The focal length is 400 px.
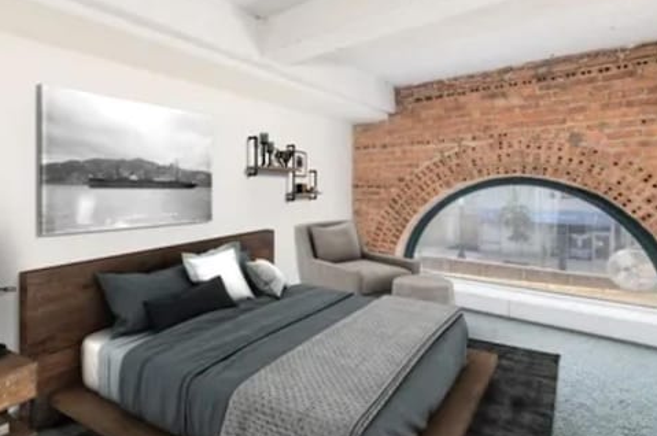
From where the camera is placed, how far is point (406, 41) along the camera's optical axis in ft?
10.3

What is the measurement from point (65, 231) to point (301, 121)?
2.67 meters

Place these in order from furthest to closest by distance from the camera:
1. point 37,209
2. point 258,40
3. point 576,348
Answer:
point 576,348
point 258,40
point 37,209

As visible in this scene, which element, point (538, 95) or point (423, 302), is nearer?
point (423, 302)

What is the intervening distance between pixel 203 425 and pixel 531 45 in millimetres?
3783

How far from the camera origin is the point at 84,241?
2525 mm

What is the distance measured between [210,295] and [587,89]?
3784 millimetres

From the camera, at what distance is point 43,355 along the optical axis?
2250 mm

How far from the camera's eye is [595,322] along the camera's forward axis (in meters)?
3.87

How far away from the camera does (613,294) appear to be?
13.6 feet

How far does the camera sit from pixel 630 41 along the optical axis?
138 inches

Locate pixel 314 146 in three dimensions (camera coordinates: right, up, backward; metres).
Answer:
(-0.17, 0.84, -4.62)

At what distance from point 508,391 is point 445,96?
10.1ft

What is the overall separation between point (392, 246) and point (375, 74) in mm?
2067

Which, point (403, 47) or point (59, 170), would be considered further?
point (403, 47)

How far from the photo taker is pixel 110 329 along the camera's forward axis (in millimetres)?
2485

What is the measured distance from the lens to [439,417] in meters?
2.12

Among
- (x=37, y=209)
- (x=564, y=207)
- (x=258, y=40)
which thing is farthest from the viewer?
(x=564, y=207)

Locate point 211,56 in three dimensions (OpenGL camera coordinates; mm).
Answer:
(-795, 1095, -2622)

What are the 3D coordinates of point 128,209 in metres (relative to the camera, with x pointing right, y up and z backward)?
(-1.42, 0.07, -2.74)

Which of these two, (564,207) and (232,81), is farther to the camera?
(564,207)

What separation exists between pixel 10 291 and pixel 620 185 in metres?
4.65

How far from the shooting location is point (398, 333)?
92.3 inches
